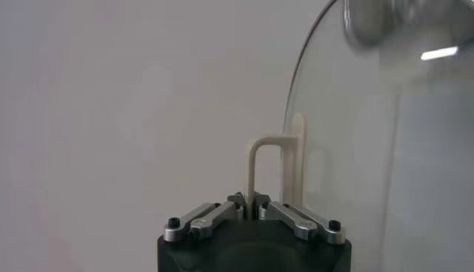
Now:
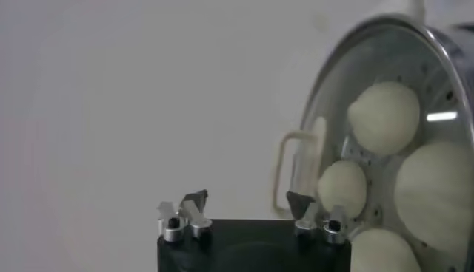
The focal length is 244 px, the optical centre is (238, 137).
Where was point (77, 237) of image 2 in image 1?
[128, 122]
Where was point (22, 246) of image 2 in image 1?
[83, 134]
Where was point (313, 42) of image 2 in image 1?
out of view
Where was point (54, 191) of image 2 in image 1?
[101, 80]
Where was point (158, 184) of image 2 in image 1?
[197, 62]
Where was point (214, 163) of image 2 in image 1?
[250, 33]
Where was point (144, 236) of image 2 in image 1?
[188, 114]
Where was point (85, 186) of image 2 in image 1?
[128, 72]
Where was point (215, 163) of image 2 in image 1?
[250, 33]
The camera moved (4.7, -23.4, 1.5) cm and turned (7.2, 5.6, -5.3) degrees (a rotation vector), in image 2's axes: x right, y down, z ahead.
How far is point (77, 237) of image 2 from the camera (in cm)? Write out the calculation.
Match in image 1: (128, 122)
Lens distortion: small
Without the rotation = (128, 122) rotated by (-7.2, -5.6, 5.3) degrees = (99, 141)
Parallax in y = 141 - 237 = -96 px
Pixels from centre = 141 - 137 = 4 px
Depth = (focal length * move down - pixels from centre * move ahead) / parallax = (244 * (-23.4) - 4 * 1.5) / (-96) = (-5709.6 - 6) / (-96) = -5715.6 / (-96) = 59.5 cm
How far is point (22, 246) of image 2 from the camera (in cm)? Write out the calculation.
Match in image 1: (83, 134)
Lens distortion: small
Without the rotation = (83, 134) rotated by (-7.2, -5.6, 5.3) degrees = (46, 149)
Parallax in y = 149 - 246 = -97 px
Pixels from centre = 149 - 137 = 12 px
Depth = (focal length * move down - pixels from centre * move ahead) / parallax = (244 * (-23.4) - 12 * 1.5) / (-97) = (-5709.6 - 18) / (-97) = -5727.6 / (-97) = 59.0 cm
